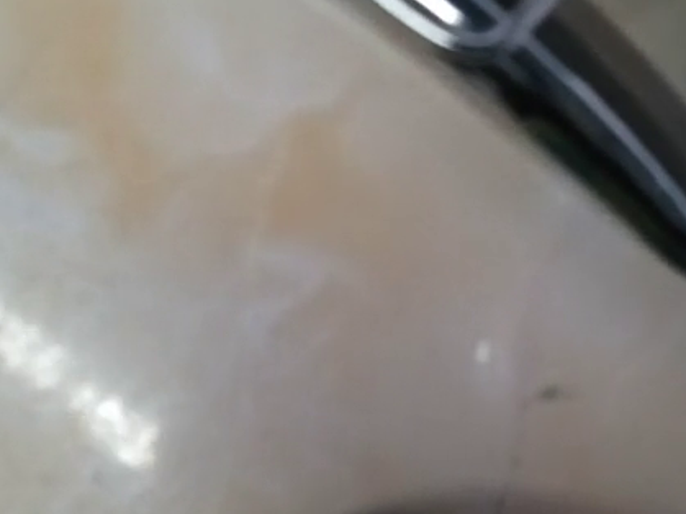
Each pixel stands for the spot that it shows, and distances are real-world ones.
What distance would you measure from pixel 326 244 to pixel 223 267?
0.011 m

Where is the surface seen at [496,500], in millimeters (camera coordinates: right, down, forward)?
(17, 26, 87)

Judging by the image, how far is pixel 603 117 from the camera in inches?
2.74

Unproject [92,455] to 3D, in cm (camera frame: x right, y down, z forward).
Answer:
(-2.8, 2.2, 8.8)

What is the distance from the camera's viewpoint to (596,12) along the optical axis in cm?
7.8

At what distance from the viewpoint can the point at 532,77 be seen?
6.8 centimetres

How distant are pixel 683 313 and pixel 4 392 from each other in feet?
0.242

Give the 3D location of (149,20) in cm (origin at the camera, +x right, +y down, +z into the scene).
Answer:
(-1.9, -2.4, 8.1)

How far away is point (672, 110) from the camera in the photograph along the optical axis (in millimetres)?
75

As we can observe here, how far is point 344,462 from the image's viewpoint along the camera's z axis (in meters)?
0.087

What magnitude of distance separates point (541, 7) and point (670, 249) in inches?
0.99

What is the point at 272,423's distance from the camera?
87 mm

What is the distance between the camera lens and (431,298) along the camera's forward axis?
84 mm

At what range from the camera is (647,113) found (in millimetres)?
72

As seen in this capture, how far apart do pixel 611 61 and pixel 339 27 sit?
0.086ft

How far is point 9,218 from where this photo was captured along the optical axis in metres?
0.085
